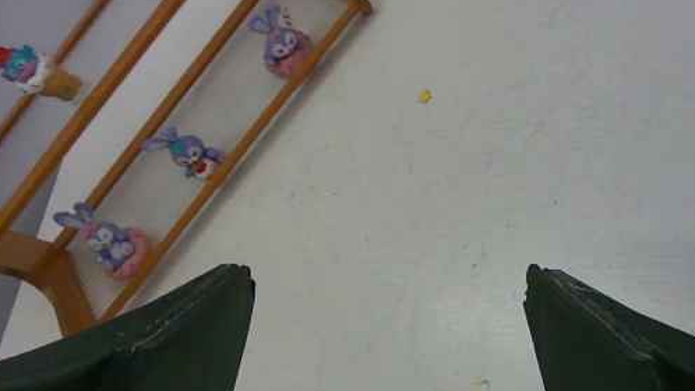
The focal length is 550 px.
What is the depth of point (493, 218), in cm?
43.0
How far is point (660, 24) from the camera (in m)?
0.42
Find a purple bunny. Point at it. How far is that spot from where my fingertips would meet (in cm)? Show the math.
Where the fingertips would meet: pixel (378, 242), depth ≈ 14.9 cm
Purple bunny: pixel (189, 152), depth ≈ 58.4 cm
Ahead = object depth - fingertip depth = 58.4 - 14.9 = 43.5 cm
Right of the fingertips ≈ -21.0 cm
Down from the fingertips ≈ -4.0 cm
Total distance = sqrt(ahead^2 + right^2 + down^2) = sqrt(43.5^2 + (-21.0)^2 + (-4.0)^2) = 48.5 cm
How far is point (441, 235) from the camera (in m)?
0.45
